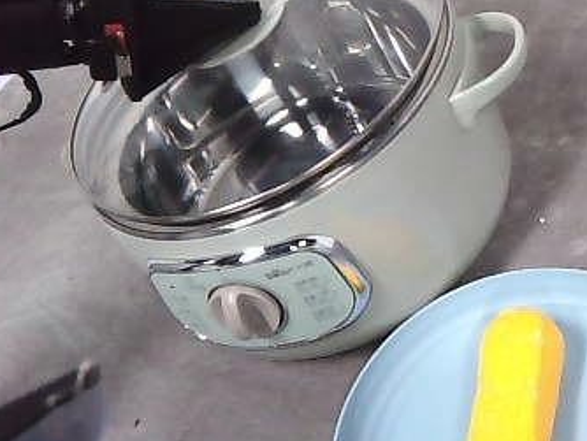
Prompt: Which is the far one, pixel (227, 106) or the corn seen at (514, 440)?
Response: pixel (227, 106)

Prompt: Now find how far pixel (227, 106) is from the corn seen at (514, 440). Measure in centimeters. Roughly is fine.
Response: roughly 31 cm

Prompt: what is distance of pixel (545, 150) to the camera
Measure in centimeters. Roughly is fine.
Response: roughly 52 cm

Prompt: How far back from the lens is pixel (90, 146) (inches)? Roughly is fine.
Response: roughly 20 in

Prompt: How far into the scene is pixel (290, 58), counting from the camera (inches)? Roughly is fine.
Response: roughly 22 in

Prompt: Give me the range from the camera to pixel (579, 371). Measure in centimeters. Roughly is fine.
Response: roughly 40 cm

